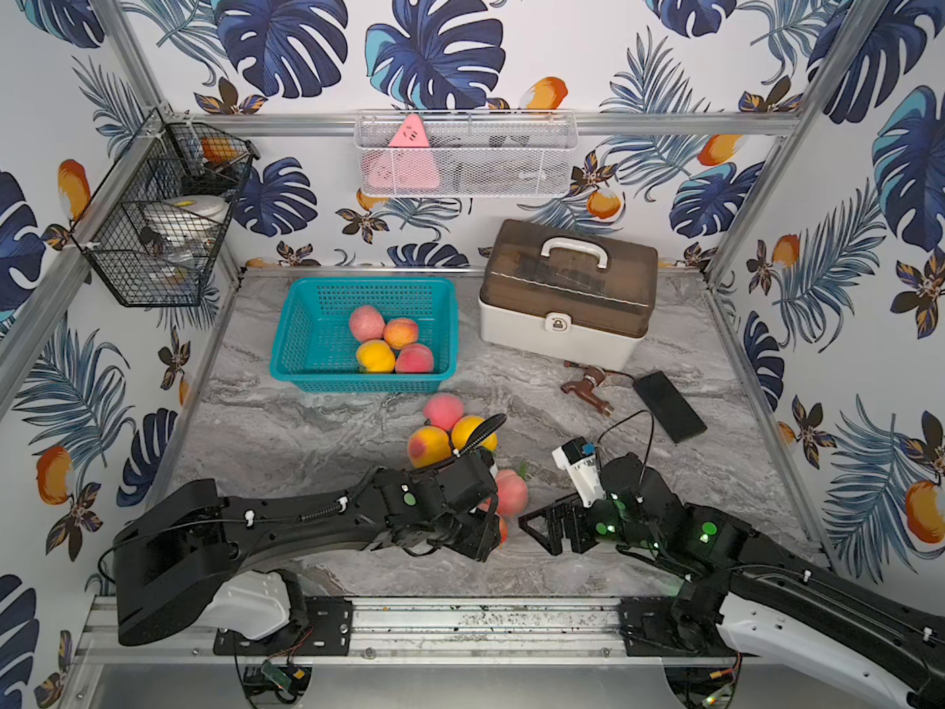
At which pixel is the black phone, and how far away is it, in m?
(677, 415), 0.982 m
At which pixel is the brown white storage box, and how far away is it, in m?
(582, 295), 0.915 m
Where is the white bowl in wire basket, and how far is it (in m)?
(183, 218), 0.811 m
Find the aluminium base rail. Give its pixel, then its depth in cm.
(321, 630), 75.5 cm
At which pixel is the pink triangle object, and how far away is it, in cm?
(408, 162), 90.9 cm
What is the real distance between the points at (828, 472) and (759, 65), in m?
0.728
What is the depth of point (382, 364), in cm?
100.0
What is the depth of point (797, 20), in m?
0.829
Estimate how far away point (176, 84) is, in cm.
90.2
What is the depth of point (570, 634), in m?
0.769
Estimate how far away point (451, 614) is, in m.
0.784
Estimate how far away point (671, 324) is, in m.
1.150
